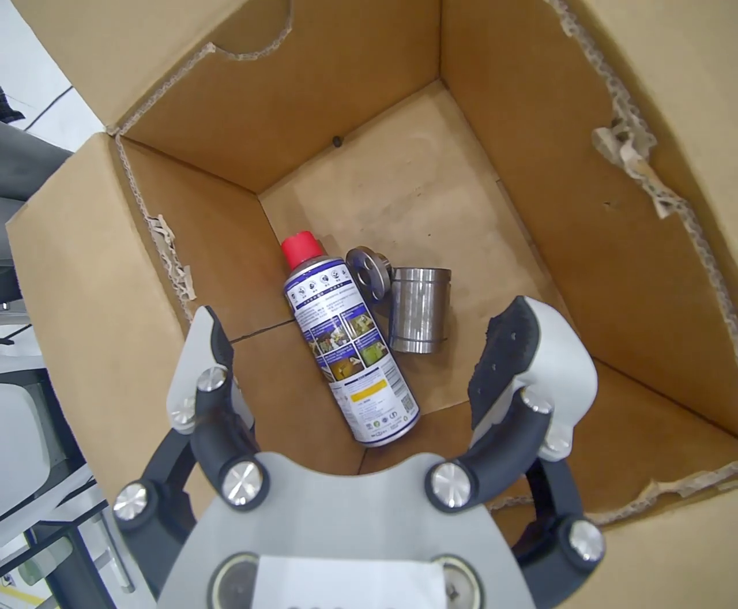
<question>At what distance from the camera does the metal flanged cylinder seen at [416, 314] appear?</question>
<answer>I'd estimate 0.225 m.</answer>
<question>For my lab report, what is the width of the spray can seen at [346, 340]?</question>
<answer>I'd estimate 0.060 m.</answer>
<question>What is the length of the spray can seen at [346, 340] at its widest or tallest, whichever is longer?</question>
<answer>I'd say 0.194 m.</answer>
